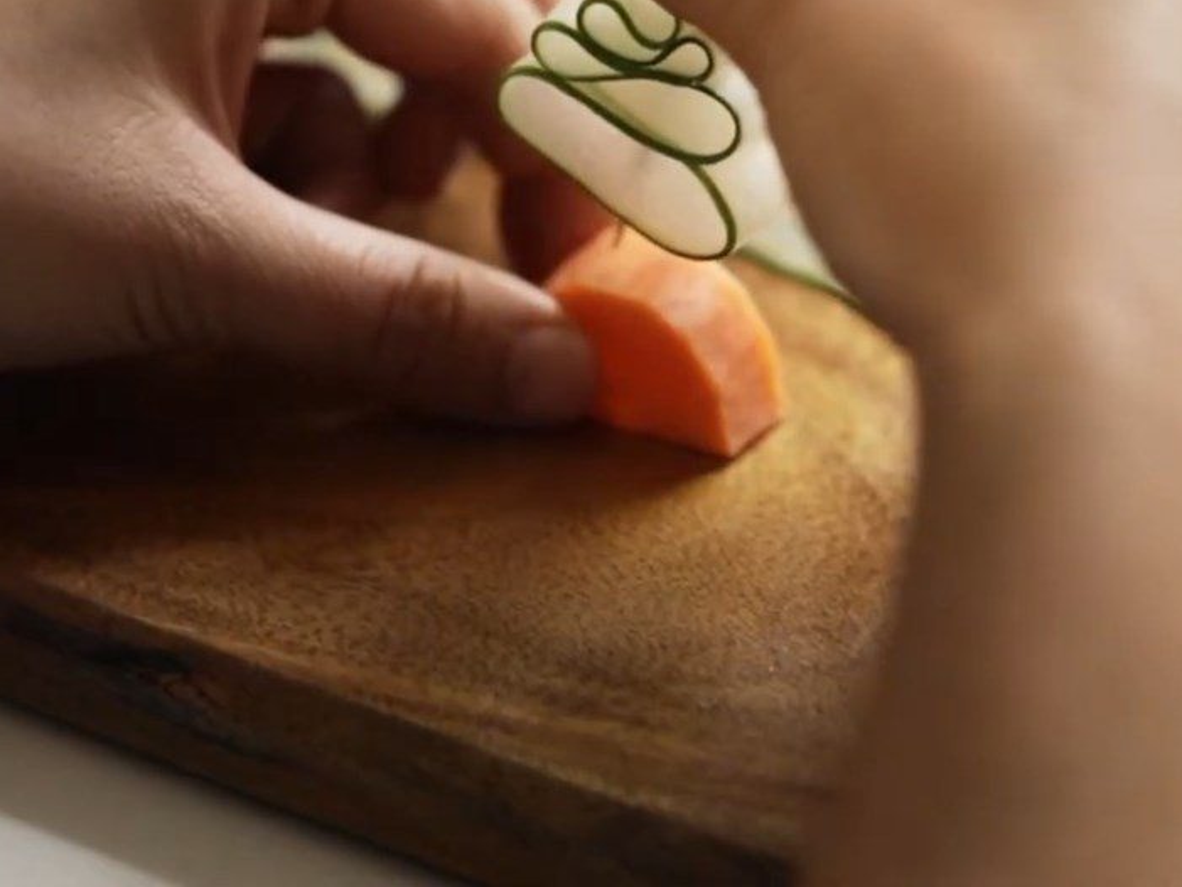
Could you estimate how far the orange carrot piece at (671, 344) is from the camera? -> 49.0 centimeters
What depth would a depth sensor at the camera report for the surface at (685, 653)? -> 44.5 centimeters
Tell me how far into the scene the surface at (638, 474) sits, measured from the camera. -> 48.8 centimeters
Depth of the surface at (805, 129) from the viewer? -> 37.9 centimeters
